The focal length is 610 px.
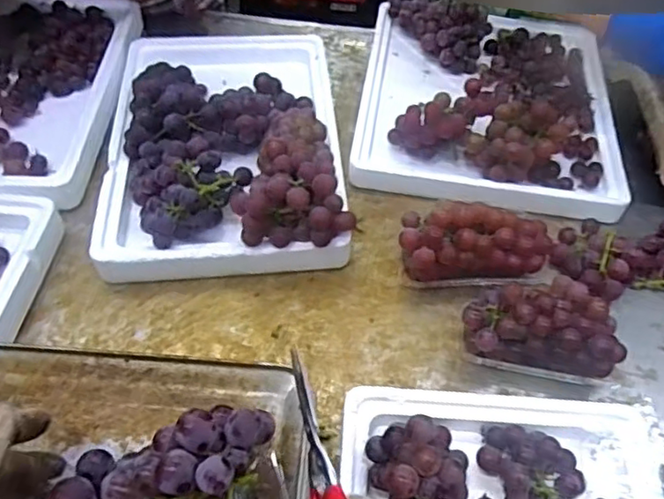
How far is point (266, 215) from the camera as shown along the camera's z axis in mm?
700

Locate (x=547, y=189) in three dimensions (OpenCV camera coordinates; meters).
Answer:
(0.303, -0.084, 0.843)

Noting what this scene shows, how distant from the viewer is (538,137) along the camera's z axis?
32.48 inches

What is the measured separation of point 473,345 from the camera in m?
0.641

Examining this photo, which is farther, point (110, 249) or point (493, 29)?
point (493, 29)

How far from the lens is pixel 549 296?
661 mm

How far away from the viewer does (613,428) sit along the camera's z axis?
58.8 centimetres

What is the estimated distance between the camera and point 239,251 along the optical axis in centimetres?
72.7

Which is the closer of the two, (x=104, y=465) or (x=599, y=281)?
(x=104, y=465)

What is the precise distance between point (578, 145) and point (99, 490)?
764 mm

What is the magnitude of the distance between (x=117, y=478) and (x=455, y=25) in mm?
847

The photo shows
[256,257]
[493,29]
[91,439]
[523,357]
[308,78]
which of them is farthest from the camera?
[493,29]

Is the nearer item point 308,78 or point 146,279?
point 146,279

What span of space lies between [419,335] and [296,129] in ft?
0.956

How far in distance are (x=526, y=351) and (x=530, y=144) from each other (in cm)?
31.5

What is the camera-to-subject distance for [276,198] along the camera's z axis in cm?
69.6

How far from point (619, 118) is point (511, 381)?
0.545 metres

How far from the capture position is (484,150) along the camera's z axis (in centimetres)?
82.7

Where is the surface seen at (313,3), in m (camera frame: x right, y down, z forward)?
(-0.060, -0.853, 2.157)

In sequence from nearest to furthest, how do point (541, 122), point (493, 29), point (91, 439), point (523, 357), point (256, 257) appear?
point (91, 439)
point (523, 357)
point (256, 257)
point (541, 122)
point (493, 29)

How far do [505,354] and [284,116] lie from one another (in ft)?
1.311

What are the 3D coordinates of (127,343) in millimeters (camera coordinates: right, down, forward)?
(-229, 106, 701)

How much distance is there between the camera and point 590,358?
2.084 ft
